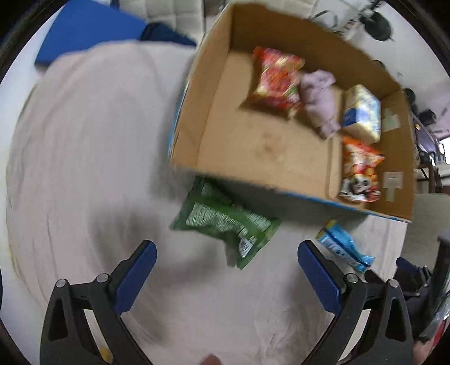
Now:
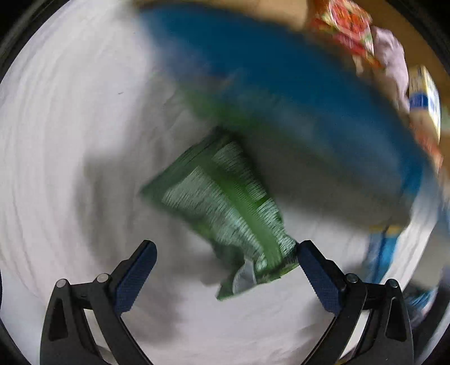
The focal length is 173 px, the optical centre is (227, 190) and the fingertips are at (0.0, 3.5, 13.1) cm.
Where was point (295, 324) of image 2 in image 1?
[284, 303]
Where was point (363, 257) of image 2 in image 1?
[324, 244]
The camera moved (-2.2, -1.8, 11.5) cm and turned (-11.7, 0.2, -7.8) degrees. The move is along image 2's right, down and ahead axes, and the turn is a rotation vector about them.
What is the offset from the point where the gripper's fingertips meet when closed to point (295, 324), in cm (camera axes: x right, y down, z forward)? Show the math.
In image 1: (284, 303)
Lens distortion: too large to triangulate
Estimated depth ≈ 15.2 cm
Right of the camera ≈ 8.4 cm
Down from the camera ≈ 16.7 cm
From the fingertips = (right, down, depth) − fingertips = (8.4, 16.7, 15.2) − (0.0, 3.5, 13.1) = (8.4, 13.2, 2.1) cm
Between the fingers? no
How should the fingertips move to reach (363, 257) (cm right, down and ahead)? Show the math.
In image 1: (324, 244)
Lens distortion: too large to triangulate
Estimated depth ≈ 14.3 cm
Right of the camera ≈ 15.9 cm
Down from the camera ≈ 8.0 cm
From the fingertips = (right, down, depth) − fingertips = (15.9, 8.0, 14.3) − (0.0, 3.5, 13.1) = (15.9, 4.5, 1.2) cm
Between the fingers? no
